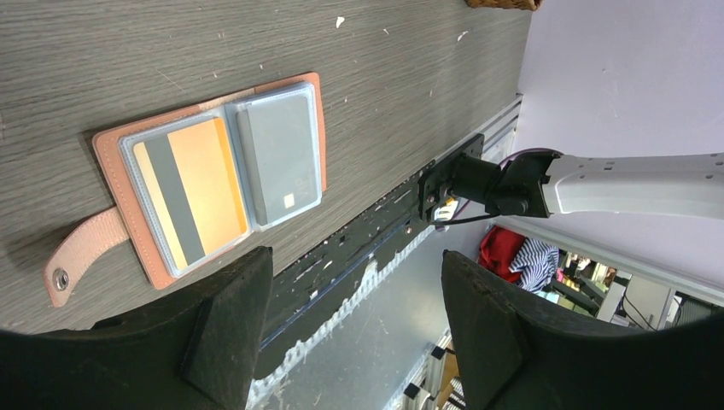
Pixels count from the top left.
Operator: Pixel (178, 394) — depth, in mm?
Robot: 72mm
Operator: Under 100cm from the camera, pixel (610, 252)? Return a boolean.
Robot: True
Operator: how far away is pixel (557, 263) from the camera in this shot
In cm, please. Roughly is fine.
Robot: 92cm
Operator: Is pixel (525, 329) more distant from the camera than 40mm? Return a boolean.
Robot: True
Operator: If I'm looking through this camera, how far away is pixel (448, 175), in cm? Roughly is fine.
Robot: 54cm
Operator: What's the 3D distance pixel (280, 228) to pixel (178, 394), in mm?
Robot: 240mm
